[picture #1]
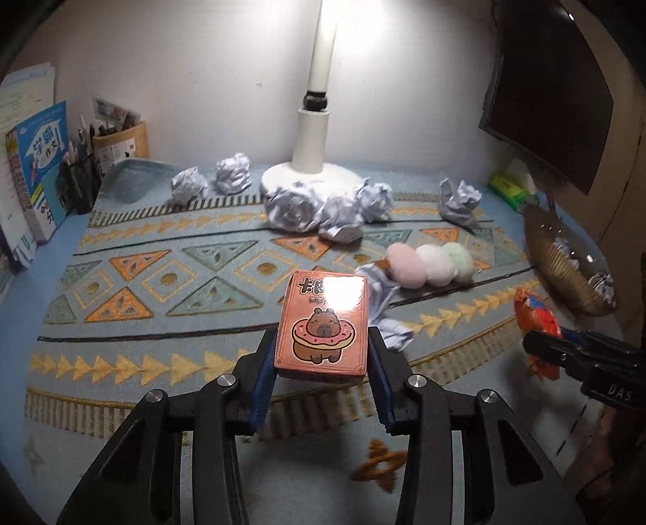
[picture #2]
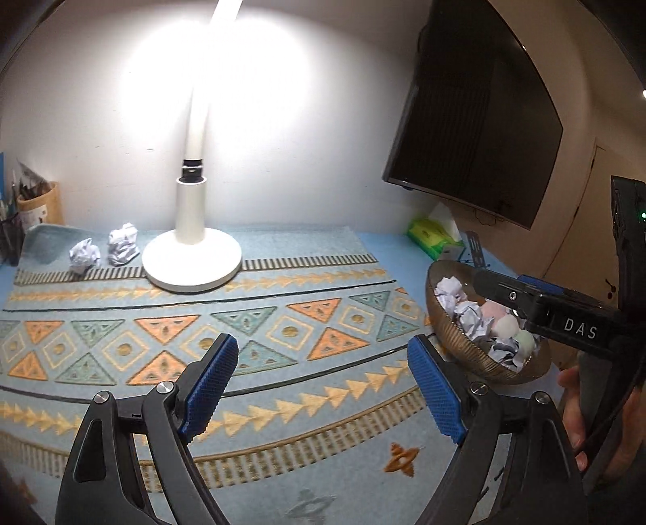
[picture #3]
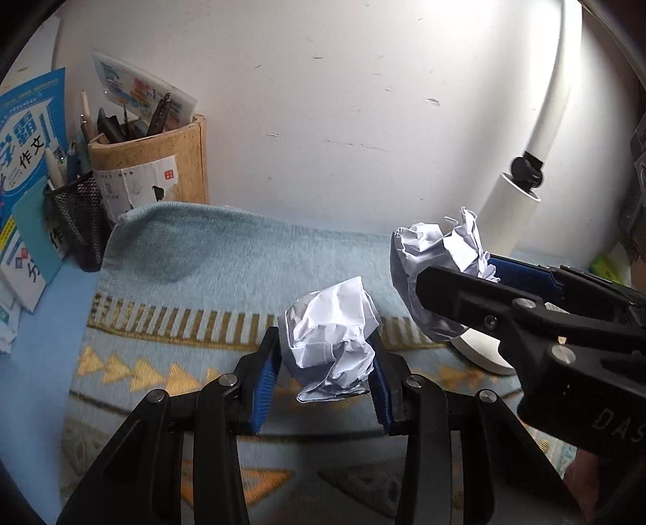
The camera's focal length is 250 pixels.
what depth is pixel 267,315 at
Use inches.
6.8 inches
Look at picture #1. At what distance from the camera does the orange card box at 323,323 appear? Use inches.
4.0 inches
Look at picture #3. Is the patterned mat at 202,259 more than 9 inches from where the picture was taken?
No
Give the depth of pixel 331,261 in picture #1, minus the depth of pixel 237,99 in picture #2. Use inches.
-2.3 inches
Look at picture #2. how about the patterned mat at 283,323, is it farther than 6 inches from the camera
Yes
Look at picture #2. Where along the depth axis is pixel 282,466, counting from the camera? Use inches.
6.2 inches
